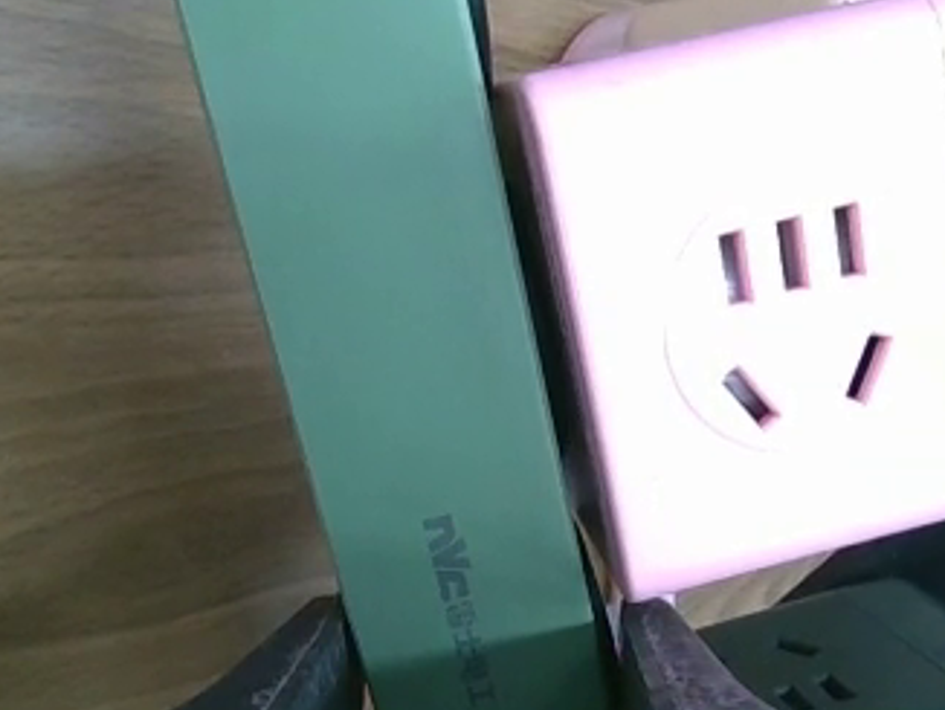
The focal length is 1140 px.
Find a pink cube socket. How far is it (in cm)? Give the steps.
Position in the image: (810, 215)
Edges: (781, 22), (890, 532)
Size in the image = √((890 − 781)² + (532 − 22)²) = 522 px
Actual size ≈ 5.7 cm
Distance from the camera = focal length × actual size / size in the image = 1140 × 5.7 / 522 = 12.4 cm
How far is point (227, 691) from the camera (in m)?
0.11
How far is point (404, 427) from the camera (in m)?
0.12
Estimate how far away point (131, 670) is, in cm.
20.8
